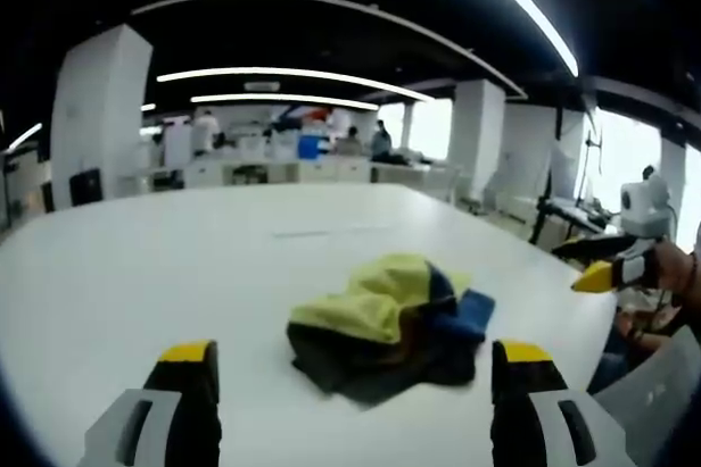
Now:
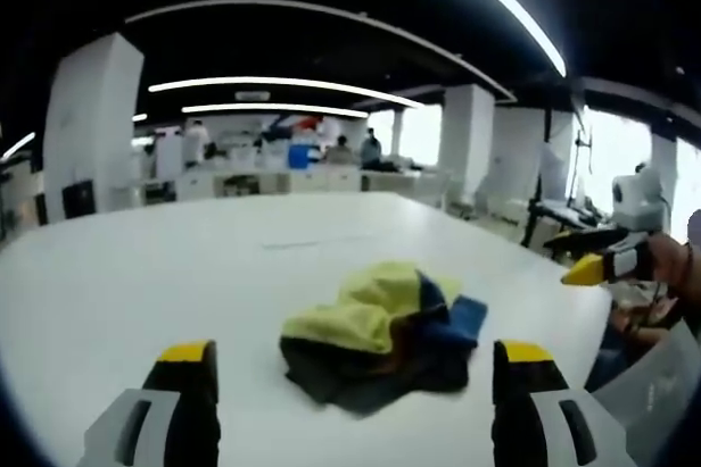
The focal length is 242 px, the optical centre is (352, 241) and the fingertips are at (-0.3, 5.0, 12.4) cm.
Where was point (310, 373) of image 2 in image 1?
[317, 361]
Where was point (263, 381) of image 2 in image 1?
[269, 369]
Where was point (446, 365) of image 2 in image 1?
[454, 357]
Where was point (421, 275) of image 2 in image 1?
[431, 267]
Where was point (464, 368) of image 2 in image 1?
[472, 362]
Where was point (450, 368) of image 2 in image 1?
[458, 361]
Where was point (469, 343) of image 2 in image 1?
[477, 337]
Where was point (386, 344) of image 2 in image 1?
[395, 334]
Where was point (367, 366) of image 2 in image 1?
[376, 356]
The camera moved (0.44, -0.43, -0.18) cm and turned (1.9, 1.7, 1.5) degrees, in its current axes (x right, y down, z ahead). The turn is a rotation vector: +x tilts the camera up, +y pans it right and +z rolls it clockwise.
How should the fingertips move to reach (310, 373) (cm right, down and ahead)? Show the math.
Same point in image 1: (317, 361)
Lens distortion: too large to triangulate
Depth ≈ 20.4 cm
Right of the camera ≈ -4.1 cm
Down from the camera ≈ 12.6 cm
Offset = (right, down, depth) − fingertips = (-4.1, 12.6, 20.4) − (-0.3, 5.0, 12.4) = (-3.8, 7.6, 8.0) cm
Between the fingers? no
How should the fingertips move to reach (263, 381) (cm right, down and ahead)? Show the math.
Same point in image 1: (269, 369)
Lens distortion: too large to triangulate
Depth ≈ 20.0 cm
Right of the camera ≈ -8.9 cm
Down from the camera ≈ 13.9 cm
Offset = (right, down, depth) − fingertips = (-8.9, 13.9, 20.0) − (-0.3, 5.0, 12.4) = (-8.6, 8.9, 7.6) cm
Between the fingers? no
